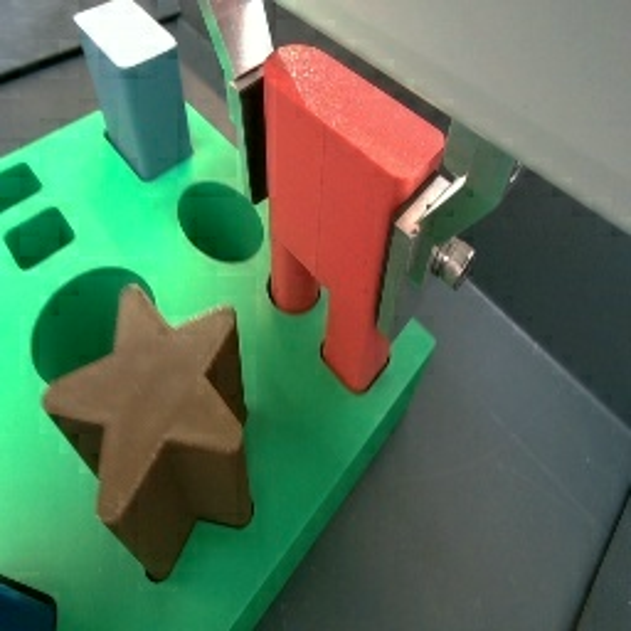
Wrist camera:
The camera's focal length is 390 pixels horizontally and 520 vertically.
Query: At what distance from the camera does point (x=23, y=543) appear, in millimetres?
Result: 128 millimetres
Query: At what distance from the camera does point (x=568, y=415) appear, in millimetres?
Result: 222 millimetres
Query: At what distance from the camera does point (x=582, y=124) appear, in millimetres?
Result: 60 millimetres
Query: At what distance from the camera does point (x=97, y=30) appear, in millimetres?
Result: 190 millimetres
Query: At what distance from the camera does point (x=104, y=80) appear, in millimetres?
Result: 197 millimetres
